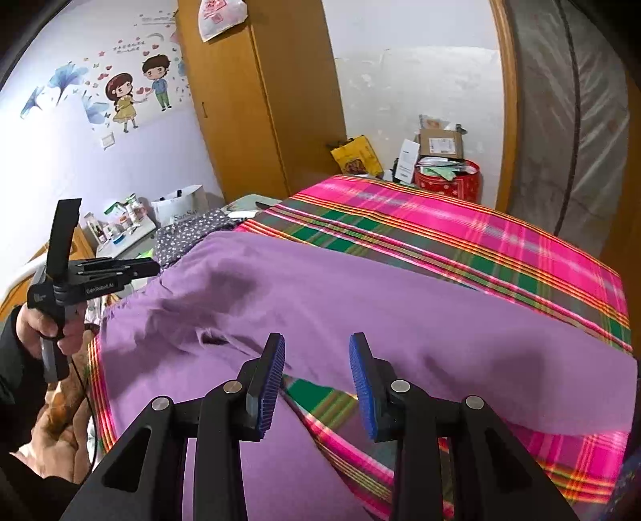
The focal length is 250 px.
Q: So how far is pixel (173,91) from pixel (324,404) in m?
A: 1.943 m
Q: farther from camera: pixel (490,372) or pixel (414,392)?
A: Pixel (490,372)
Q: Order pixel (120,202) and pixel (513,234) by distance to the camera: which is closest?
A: Pixel (513,234)
